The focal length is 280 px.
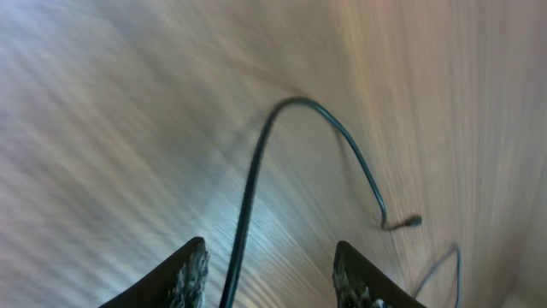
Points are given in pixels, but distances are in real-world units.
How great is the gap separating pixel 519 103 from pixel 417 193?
20.8cm

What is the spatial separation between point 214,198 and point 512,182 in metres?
0.523

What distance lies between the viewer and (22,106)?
9.3 centimetres

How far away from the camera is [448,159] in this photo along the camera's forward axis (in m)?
0.288

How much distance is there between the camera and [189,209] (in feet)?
0.463

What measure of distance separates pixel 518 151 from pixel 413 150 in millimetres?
299

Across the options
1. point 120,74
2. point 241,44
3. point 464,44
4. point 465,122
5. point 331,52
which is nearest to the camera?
point 120,74

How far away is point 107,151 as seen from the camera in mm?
111

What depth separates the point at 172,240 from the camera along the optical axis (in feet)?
0.465

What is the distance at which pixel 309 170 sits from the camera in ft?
0.587

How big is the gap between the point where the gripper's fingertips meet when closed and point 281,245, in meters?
0.098

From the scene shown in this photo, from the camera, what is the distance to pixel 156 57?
0.109 metres

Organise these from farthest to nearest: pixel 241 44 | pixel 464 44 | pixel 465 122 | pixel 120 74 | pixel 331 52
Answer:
pixel 465 122
pixel 464 44
pixel 331 52
pixel 241 44
pixel 120 74

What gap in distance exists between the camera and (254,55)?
0.131 metres

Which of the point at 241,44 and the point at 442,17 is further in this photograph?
the point at 442,17

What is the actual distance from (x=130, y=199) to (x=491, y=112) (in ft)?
1.194

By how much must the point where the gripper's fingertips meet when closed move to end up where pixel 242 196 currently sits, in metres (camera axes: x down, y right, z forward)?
(-0.010, -0.017, 0.061)

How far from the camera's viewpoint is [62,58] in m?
0.094

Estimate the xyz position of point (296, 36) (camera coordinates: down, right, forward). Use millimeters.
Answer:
(-60, 11, 140)

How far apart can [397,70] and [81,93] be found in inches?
7.32

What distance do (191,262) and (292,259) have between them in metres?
0.138

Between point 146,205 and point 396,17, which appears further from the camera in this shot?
point 396,17

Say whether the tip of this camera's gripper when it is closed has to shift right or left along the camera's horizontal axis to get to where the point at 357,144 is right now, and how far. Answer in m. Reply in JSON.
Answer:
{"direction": "right", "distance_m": 0.060}

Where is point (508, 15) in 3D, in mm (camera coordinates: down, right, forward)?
(-128, 216, 253)

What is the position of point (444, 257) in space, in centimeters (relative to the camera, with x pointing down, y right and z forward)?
(14.6, 24.2, 39.1)

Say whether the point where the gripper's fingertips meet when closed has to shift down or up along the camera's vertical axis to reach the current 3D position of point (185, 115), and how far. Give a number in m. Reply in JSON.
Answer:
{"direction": "up", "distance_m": 0.051}

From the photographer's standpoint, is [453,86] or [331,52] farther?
[453,86]
